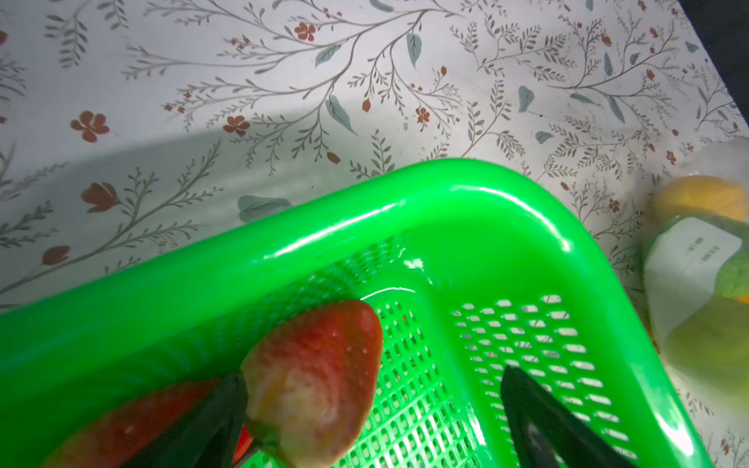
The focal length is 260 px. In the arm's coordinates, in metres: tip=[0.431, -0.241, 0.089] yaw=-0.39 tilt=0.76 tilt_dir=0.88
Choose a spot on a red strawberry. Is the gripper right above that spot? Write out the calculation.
Red strawberry: pixel (315, 380)
Spot straight below the gripper: (356, 370)
Offset right in the picture ~ -0.019 m
Offset up in the picture ~ -0.001 m
Picture right, in the arm's axes = (cos(yaw), sin(yaw)) = (cos(-0.39), sin(-0.39)) = (0.925, -0.380)
Picture up, in the arm's axes = (-sin(yaw), cos(yaw)) = (0.380, 0.925)
Move = offset right * picture right + offset up * picture up = -0.019 * (0.925, -0.380) + (-0.001) * (0.380, 0.925) = (-0.018, 0.006) m
Target = tip + move = (0.431, -0.241) + (-0.018, 0.006) = (0.413, -0.235) m
Distance to move = sqrt((-0.018)**2 + 0.006**2) = 0.019 m
Lined up (within 0.02 m)? 0.019 < 0.02, so yes
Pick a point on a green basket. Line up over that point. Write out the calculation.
Green basket: pixel (446, 191)
Spot straight below the gripper: (356, 370)
Offset right in the picture ~ 0.020 m
Offset up in the picture ~ 0.062 m
Picture right, in the arm's axes = (cos(yaw), sin(yaw)) = (cos(-0.39), sin(-0.39)) = (0.925, -0.380)
Picture up, in the arm's axes = (-sin(yaw), cos(yaw)) = (0.380, 0.925)
Move = offset right * picture right + offset up * picture up = 0.020 * (0.925, -0.380) + 0.062 * (0.380, 0.925) = (0.042, 0.050) m
Target = tip + move = (0.431, -0.241) + (0.042, 0.050) = (0.473, -0.191) m
Distance to move = sqrt(0.042**2 + 0.050**2) = 0.065 m
Already lined up (within 0.02 m)? 0.065 >= 0.02, so no
